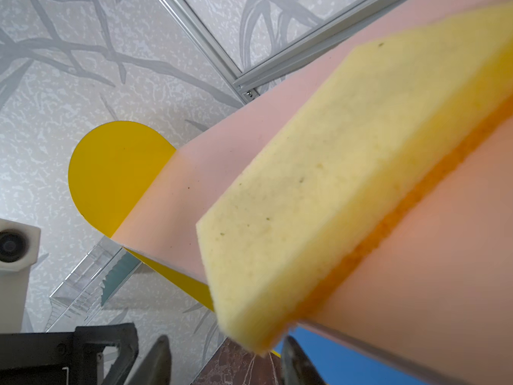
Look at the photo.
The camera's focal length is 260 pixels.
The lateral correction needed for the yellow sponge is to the right.
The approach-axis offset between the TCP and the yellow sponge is 2 cm.
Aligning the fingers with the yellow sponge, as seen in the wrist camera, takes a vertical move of 8 cm up.
